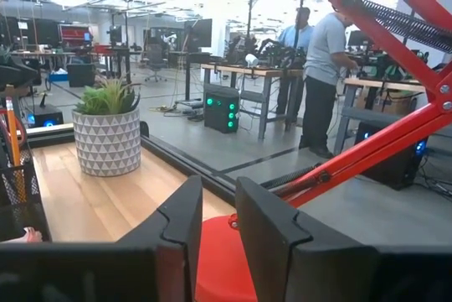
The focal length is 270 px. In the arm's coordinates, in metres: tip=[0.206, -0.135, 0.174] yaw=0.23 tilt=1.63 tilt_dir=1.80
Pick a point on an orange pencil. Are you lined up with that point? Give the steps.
Orange pencil: at (12, 126)
Spot straight below the gripper: below the image
Gap right in the image: about -0.265 m
Gap up in the image: about 0.269 m
Image right, in the arm's axes = (cos(yaw), sin(yaw)) = (cos(0.23), sin(0.23)) = (0.974, 0.228)
Image up, in the arm's axes = (-sin(yaw), cos(yaw)) = (-0.228, 0.974)
Move = gap right * image right + gap up * image up = -0.265 * (0.974, 0.228) + 0.269 * (-0.228, 0.974) = (-0.319, 0.202) m
Target = tip + move = (0.206, -0.135) + (-0.319, 0.202) = (-0.113, 0.067) m
Length of the move = sqrt((-0.319)^2 + 0.202^2) = 0.378 m
Lined up (within 0.02 m)? 0.378 >= 0.02, so no
